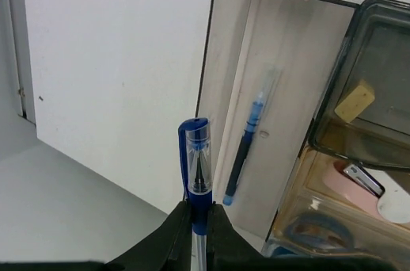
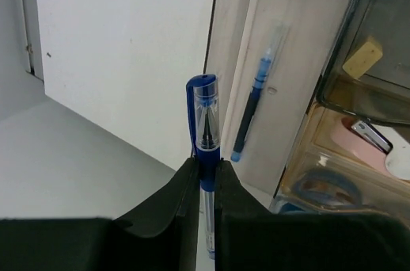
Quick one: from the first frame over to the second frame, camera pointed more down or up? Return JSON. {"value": "down"}
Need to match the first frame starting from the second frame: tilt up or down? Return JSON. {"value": "up"}
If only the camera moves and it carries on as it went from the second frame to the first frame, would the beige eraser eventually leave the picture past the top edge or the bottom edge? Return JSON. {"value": "the bottom edge"}
